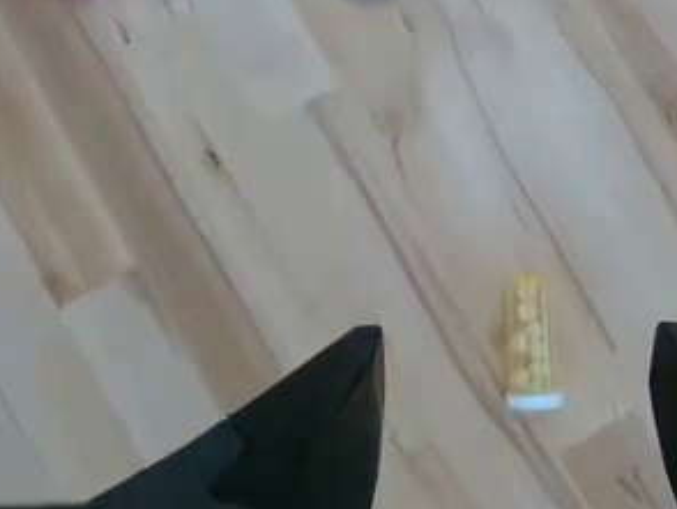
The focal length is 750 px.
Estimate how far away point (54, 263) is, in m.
0.364
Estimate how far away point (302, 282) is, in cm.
36.7
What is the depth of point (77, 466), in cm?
35.9
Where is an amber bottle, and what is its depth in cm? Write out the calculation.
Location: (526, 342)
Opposite edges: (524, 274), (535, 410)
Span in the image = √((535 - 524)² + (410 - 274)²) = 136 px
Physical span ≈ 6.6 cm
Depth = focal length · physical span / span in the image = 750 · 6.6 / 136 = 36.4 cm
